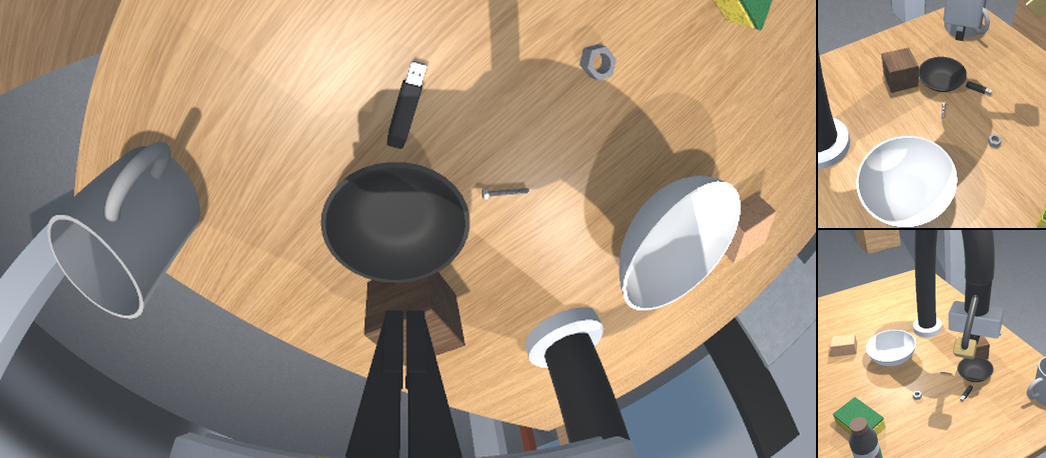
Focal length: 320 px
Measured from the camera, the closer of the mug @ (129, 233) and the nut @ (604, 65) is the mug.
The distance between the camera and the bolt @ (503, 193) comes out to 8.2 in.
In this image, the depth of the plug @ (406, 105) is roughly 6.5 in.
